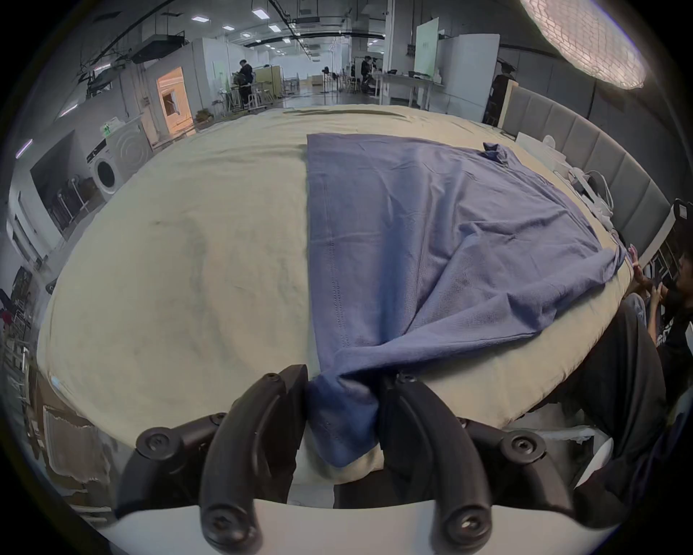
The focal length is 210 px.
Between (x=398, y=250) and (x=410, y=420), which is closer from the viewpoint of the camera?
(x=410, y=420)

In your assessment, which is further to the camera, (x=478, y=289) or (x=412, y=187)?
(x=412, y=187)

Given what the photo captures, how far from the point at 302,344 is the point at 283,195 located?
0.174 meters

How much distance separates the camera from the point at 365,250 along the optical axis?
0.544 ft

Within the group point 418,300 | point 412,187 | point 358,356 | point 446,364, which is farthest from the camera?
point 412,187

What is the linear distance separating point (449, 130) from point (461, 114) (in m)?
2.970

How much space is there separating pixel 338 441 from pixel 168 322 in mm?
162

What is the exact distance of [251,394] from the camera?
0.070 metres

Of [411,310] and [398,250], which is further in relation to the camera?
[398,250]

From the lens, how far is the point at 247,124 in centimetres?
52.7

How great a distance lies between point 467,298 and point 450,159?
0.309m

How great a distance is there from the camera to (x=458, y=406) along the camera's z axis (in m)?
0.104

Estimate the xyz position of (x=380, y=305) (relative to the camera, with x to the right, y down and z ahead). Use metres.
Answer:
(0.023, 0.018, 0.139)

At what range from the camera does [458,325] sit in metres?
0.122

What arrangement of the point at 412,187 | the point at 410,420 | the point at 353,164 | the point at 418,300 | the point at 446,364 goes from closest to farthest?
the point at 410,420
the point at 446,364
the point at 418,300
the point at 412,187
the point at 353,164

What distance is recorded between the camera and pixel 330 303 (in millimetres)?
141

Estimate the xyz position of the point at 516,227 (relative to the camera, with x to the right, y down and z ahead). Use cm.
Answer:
(20.8, -6.3, 19.0)

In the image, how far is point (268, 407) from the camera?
0.065m

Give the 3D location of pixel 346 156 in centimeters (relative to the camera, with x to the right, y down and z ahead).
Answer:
(0.0, -18.4, 27.6)

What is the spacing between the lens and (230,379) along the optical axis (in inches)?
4.36

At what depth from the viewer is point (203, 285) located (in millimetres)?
150

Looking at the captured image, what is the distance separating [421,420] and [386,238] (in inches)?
5.60

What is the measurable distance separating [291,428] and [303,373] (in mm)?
33
